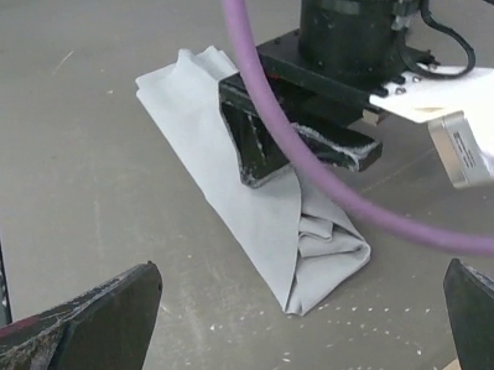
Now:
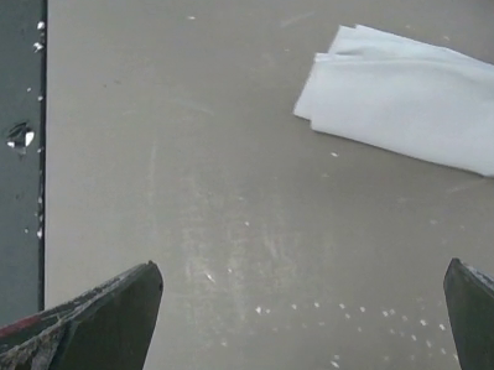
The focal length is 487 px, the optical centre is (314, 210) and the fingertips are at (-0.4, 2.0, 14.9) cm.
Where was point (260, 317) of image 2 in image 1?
[215, 333]
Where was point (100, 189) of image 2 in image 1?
[54, 252]
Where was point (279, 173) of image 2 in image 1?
[209, 209]
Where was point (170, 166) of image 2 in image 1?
[113, 220]
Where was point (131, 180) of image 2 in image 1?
[81, 238]
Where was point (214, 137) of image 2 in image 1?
[149, 189]
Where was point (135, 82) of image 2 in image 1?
[70, 154]
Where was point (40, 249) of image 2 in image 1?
[7, 316]
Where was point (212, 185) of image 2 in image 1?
[153, 229]
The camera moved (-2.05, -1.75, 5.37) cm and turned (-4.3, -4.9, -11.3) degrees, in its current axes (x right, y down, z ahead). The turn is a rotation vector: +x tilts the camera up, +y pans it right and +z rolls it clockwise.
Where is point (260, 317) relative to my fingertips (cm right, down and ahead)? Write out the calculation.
Same point in image 1: (215, 333)
Lens distortion: small
Corrected for the turn = (215, 333) rotated by (4.3, 4.9, 11.3) degrees = (241, 276)
Disparity in y = 276 - 317 = -41 px
Pixels from centre = 276 - 210 = 66 px
Depth = (focal length * move down - pixels from centre * move ahead) / disparity = (487 * (-1.75) - 66 * 5.37) / (-41) = (-852.25 - 354.42) / (-41) = -1206.67 / (-41) = 29.4 cm
Right of the camera = (x - centre x) * depth / focal length = (260 - 314) * 29.4 / 487 = -3.3 cm
Down from the camera = (y - centre y) * depth / focal length = (317 - 210) * 29.4 / 487 = 6.5 cm
Offset = (right, down, depth) - fingertips = (-3.3, 6.5, 29.4) - (-0.4, 2.0, 14.9) = (-2.9, 4.5, 14.5) cm
Would the fingertips close on that exact spot? no
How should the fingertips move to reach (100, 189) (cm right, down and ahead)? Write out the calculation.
Same point in image 1: (54, 252)
Lens distortion: small
Corrected for the turn = (54, 252) rotated by (4.3, 4.9, 11.3) degrees = (106, 169)
Disparity in y = 169 - 189 = -20 px
Pixels from centre = 169 - 210 = -41 px
Depth = (focal length * move down - pixels from centre * move ahead) / disparity = (487 * (-1.75) - (-41) * 5.37) / (-20) = (-852.25 - (-220.17)) / (-20) = -632.08 / (-20) = 31.6 cm
Right of the camera = (x - centre x) * depth / focal length = (100 - 314) * 31.6 / 487 = -13.9 cm
Down from the camera = (y - centre y) * depth / focal length = (189 - 210) * 31.6 / 487 = -1.4 cm
Offset = (right, down, depth) - fingertips = (-13.9, -1.4, 31.6) - (-0.4, 2.0, 14.9) = (-13.5, -3.4, 16.7) cm
Would the fingertips close on that exact spot? no
